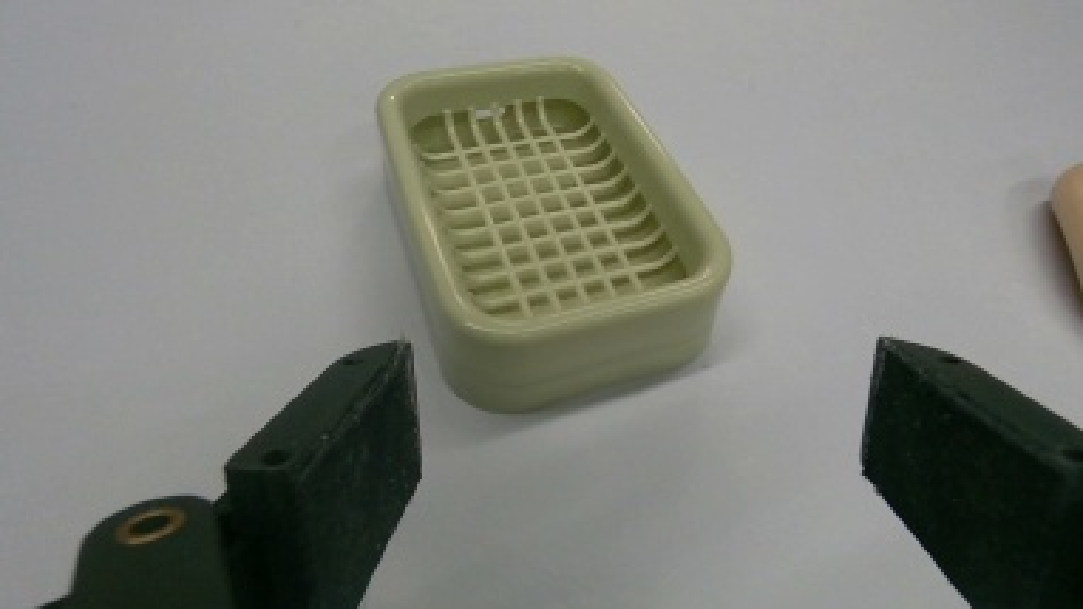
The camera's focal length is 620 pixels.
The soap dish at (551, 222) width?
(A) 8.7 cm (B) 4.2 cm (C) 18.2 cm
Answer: A
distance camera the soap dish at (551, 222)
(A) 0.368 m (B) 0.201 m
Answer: B
